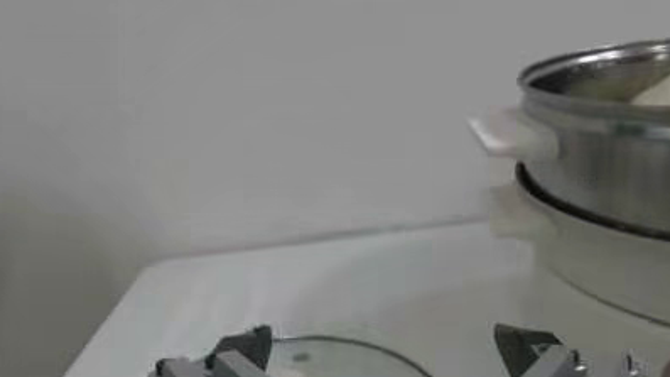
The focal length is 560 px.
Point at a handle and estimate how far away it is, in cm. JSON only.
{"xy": [513, 136], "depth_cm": 35.5}
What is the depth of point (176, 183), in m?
0.69
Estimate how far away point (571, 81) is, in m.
0.46
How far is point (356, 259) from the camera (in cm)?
65.2
